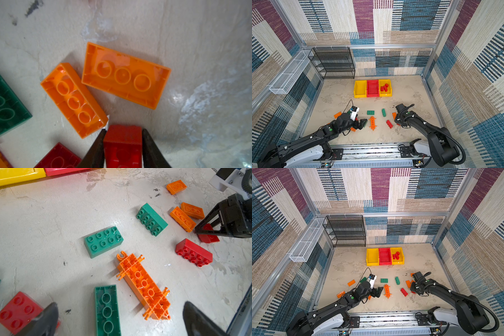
1. What move in the plane at right angles to the fingers makes the tool tip face the upturned green brick located at (106, 313) head-on? Reply in plain English.
Needs 0.017 m to the left and 0.082 m down to point at the upturned green brick located at (106, 313).
2. which way to nudge the arm for the long orange plate located at (142, 286), left or right
Answer in a sentence.
For the long orange plate located at (142, 286), it's right.
3. How far ahead of the fingertips, along the gripper's axis, is the long orange plate located at (142, 286)? Tell me briefly.
0.085 m more.
